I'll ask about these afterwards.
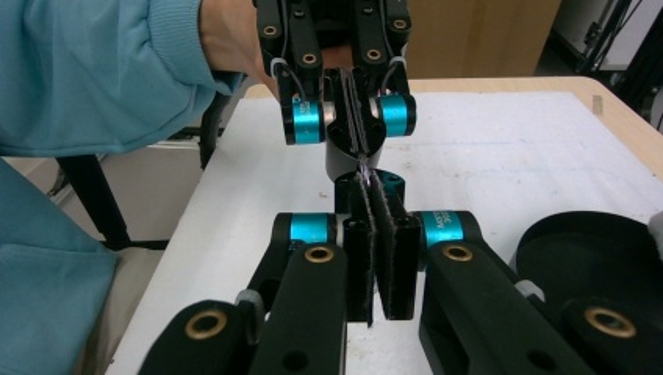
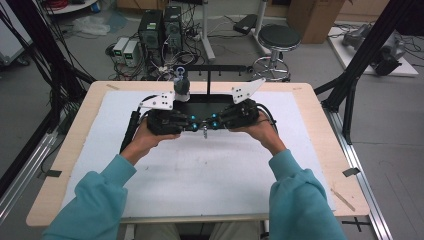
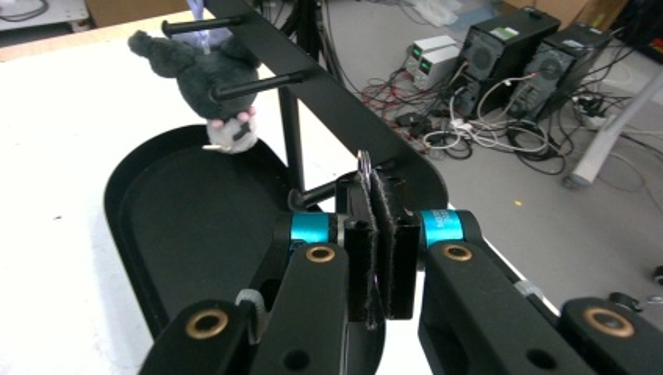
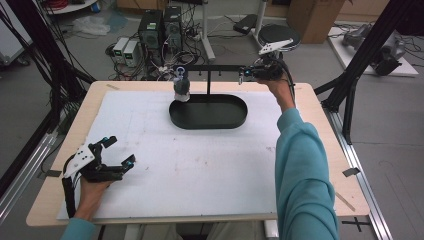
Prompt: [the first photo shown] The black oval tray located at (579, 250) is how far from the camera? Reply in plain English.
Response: From the lens, the black oval tray located at (579, 250) is about 29.6 centimeters away.

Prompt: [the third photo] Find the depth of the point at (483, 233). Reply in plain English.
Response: The distance from the camera to the point at (483, 233) is 114.4 centimeters.

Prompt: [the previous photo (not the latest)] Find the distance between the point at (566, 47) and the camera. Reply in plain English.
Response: By my estimate, the point at (566, 47) is 125.4 centimeters from the camera.

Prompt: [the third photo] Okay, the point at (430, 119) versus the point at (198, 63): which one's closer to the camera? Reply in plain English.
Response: The point at (430, 119) and the point at (198, 63) differ in depth, and the closer of them is the point at (198, 63).

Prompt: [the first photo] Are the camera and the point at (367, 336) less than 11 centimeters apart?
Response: nope

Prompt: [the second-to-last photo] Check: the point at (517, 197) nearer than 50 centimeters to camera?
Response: nope

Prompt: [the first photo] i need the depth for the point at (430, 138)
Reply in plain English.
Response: Looking through the camera, the point at (430, 138) is about 43.2 centimeters away.

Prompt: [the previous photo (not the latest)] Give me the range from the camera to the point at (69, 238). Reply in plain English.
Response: The point at (69, 238) appears at a camera distance of 29.7 centimeters.

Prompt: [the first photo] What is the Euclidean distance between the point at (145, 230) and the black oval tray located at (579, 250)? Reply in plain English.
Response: Taking depth into account, the point at (145, 230) and the black oval tray located at (579, 250) are 130.1 centimeters apart.

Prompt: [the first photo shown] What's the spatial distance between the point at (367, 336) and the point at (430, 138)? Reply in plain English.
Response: The 3D distance between the point at (367, 336) and the point at (430, 138) comes to 26.9 centimeters.

